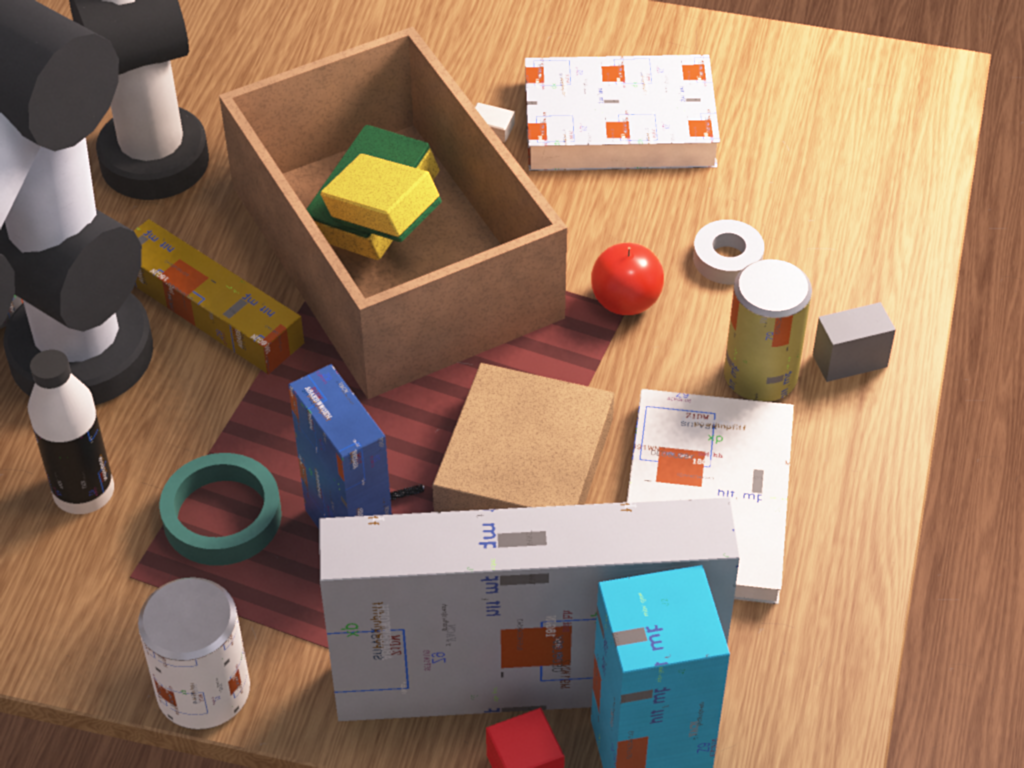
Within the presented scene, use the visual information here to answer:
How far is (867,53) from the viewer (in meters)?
2.127

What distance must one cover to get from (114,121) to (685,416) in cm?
62.1

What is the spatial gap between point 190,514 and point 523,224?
0.398m

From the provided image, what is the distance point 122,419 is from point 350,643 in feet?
1.288

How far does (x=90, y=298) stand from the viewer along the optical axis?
1.747 metres

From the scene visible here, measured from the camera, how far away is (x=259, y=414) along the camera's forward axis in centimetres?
182.7

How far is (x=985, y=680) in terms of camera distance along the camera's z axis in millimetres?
2713

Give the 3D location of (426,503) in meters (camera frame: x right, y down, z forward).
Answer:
(-0.073, 0.102, 1.765)

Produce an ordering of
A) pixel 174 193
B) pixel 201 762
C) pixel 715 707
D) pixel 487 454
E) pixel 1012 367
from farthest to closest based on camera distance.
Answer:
pixel 1012 367 > pixel 201 762 > pixel 174 193 > pixel 487 454 > pixel 715 707

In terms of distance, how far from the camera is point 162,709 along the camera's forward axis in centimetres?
162.7

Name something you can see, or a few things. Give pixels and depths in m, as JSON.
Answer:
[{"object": "box", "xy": [338, 450], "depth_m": 1.588}]

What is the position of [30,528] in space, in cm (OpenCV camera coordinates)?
(-40.7, 12.2, 175.1)

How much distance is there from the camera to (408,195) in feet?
5.948

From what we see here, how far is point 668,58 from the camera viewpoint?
2.072 metres

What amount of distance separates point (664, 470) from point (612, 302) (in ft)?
0.608

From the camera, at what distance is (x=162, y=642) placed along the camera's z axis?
1550mm

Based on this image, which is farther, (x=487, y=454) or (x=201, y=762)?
(x=201, y=762)

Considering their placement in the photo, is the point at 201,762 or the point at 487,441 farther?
the point at 201,762
